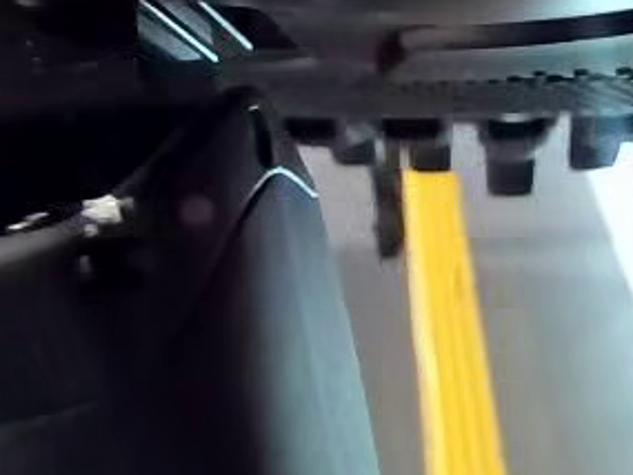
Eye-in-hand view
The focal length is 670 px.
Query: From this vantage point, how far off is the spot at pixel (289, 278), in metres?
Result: Maybe 0.076 m.
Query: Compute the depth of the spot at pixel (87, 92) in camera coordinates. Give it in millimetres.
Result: Estimated at 67 mm.
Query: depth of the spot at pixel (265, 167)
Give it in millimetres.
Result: About 74 mm from the camera.
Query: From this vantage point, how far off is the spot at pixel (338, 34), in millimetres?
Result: I'd say 65 mm.
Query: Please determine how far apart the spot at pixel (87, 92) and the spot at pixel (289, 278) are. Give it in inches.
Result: My estimate is 1.1 in.
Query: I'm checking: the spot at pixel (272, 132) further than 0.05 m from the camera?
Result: Yes.
